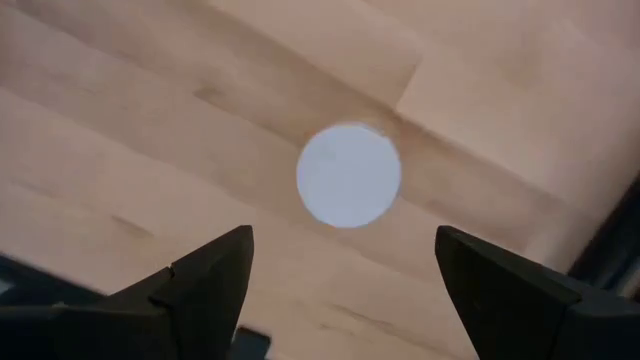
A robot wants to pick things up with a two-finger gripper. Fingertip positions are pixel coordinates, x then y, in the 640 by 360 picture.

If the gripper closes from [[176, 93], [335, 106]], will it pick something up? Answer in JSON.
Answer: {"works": false, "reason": "finger_hits_object"}

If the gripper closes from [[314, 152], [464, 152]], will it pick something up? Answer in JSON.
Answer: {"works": false, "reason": "finger_hits_object"}

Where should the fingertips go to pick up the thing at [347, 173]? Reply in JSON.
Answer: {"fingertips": [[284, 192], [402, 133]]}

